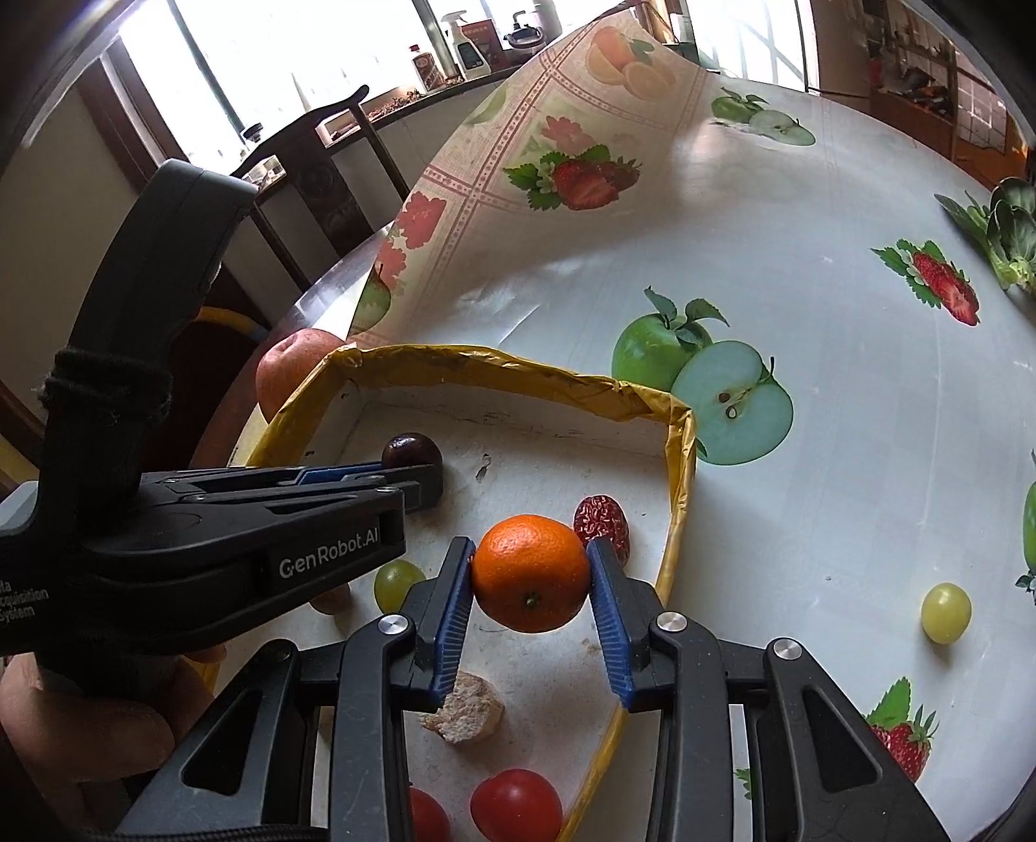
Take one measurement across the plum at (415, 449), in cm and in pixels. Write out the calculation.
Real span ≈ 2.6 cm
Endpoints: (383, 452), (438, 447)
Apparent span = √((438 - 383)² + (452 - 447)²) = 55 px
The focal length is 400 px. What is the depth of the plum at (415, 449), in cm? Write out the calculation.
Distance = focal length × real span / apparent span = 400 × 2.6 / 55 = 18.9 cm
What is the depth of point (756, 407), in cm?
15.5
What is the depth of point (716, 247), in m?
0.185
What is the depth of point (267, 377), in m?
0.193
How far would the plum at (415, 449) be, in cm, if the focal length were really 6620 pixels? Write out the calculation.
Distance = focal length × real span / apparent span = 6620 × 2.6 / 55 = 312.9 cm
